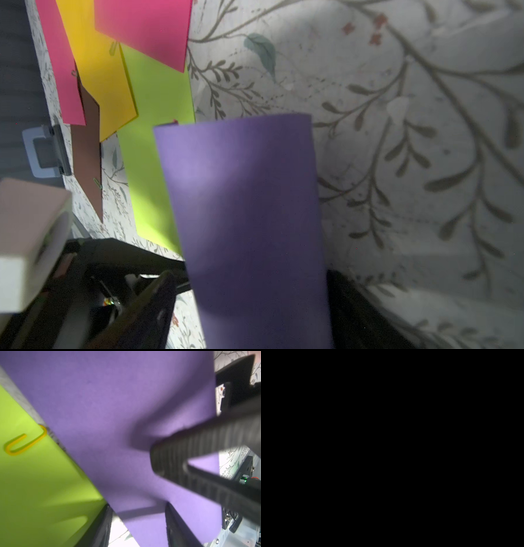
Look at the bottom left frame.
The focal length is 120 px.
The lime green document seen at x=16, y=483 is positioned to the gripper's left.
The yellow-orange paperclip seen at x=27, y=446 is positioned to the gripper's left.
